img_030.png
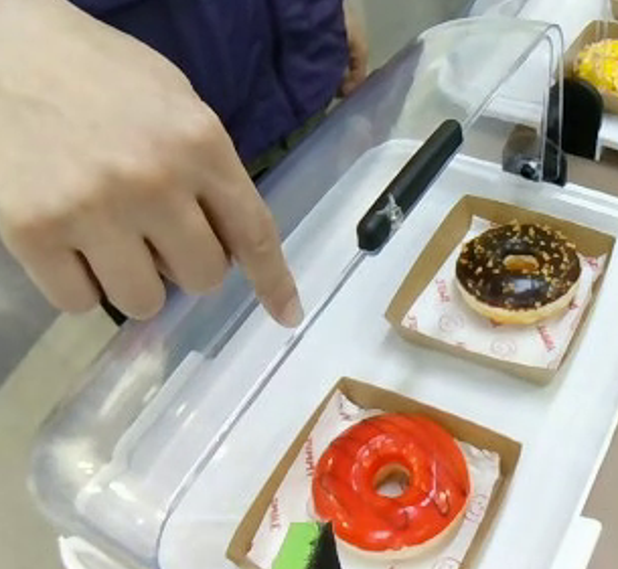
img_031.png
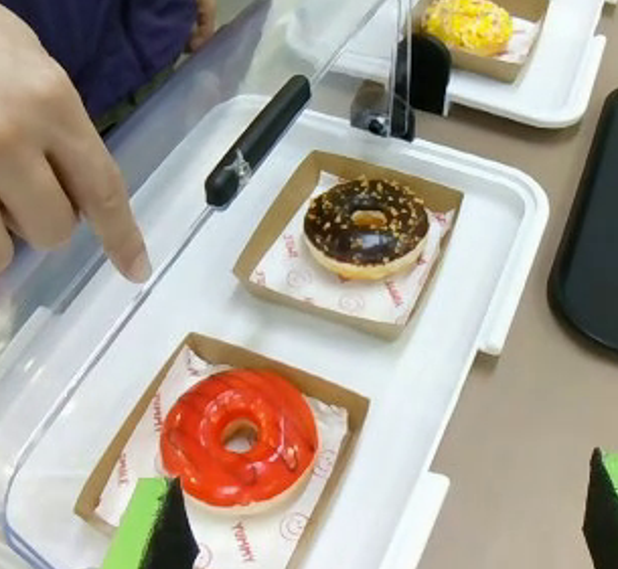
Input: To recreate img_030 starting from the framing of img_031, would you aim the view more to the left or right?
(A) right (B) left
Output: B
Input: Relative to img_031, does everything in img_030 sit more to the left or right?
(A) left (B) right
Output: B
